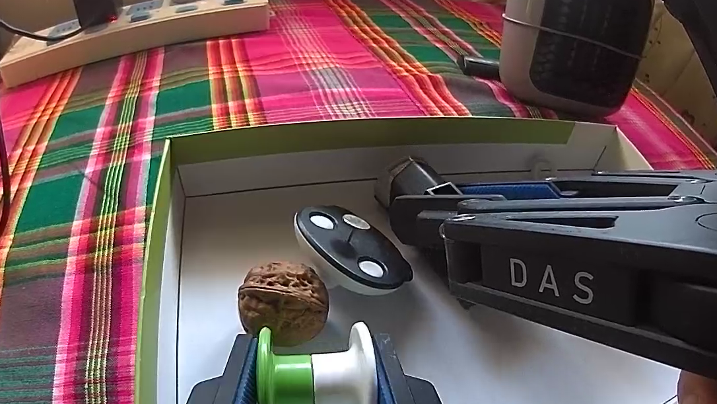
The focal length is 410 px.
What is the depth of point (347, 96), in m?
0.243
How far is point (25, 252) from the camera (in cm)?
16.0
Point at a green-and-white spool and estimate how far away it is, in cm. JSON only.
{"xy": [318, 385], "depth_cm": 10.3}
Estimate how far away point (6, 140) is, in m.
0.221
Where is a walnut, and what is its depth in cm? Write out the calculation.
Location: (283, 303)
Endpoints: (237, 304), (329, 304)
Apparent size = 329 - 237 = 92 px
Real size ≈ 2.9 cm
Depth = focal length · real size / apparent size = 410 · 2.9 / 92 = 12.9 cm
